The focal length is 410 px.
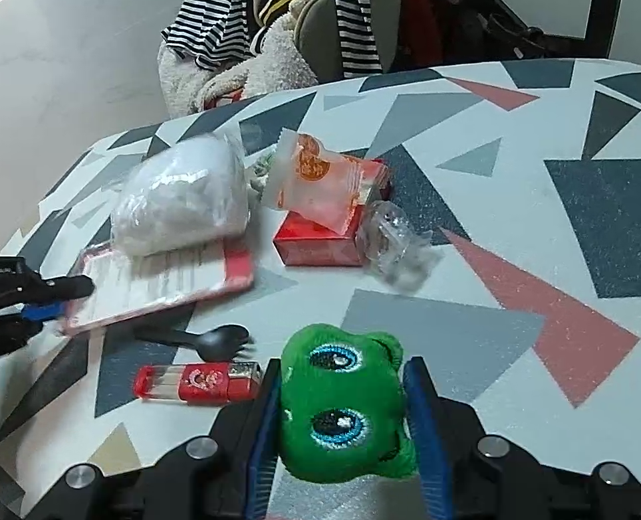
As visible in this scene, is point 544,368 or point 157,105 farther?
point 157,105

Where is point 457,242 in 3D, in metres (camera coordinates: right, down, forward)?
(0.084, -0.011, 0.243)

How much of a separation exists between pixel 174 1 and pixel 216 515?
1.294 meters

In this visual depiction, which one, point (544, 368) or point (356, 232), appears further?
point (356, 232)

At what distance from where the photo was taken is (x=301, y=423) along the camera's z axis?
9.8cm

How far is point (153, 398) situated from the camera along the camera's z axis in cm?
22.5

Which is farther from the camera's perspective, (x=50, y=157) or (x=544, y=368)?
(x=50, y=157)

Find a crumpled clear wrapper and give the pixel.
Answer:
[393, 244]

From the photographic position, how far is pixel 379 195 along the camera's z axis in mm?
269

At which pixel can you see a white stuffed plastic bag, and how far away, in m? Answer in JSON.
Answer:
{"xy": [183, 198], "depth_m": 0.273}

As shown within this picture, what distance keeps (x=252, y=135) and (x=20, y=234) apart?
0.412 meters

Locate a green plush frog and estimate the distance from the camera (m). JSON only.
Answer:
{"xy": [341, 405], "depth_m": 0.101}

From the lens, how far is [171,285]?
0.276 meters

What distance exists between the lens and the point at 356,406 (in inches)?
3.96

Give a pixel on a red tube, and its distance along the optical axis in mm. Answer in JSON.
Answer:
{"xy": [197, 380], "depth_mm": 213}

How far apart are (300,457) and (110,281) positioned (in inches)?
10.50

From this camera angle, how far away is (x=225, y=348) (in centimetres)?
23.3

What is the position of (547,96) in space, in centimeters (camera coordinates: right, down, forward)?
(23.3, -17.3, 35.5)

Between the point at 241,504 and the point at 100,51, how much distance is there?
1254mm

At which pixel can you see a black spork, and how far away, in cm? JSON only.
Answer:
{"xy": [207, 339], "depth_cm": 24.2}

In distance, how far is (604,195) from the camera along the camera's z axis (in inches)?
9.09

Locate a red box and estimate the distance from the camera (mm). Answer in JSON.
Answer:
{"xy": [323, 244], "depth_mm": 251}

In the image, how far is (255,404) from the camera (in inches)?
3.81
